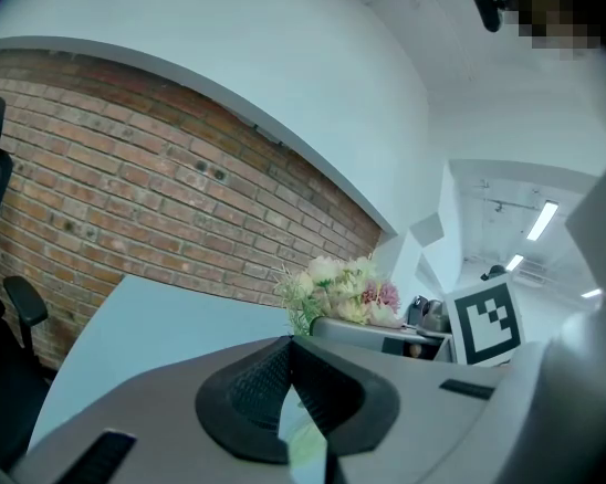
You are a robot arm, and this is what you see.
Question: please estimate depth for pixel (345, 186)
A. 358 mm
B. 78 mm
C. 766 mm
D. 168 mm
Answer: C.

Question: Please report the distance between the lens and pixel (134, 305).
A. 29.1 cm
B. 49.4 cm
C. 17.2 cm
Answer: A.

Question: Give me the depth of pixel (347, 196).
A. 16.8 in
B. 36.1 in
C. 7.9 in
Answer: B.

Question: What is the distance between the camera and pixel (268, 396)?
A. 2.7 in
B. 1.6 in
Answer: A.

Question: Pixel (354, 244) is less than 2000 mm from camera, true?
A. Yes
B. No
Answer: A.

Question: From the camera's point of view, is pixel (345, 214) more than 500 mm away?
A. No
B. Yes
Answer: B.

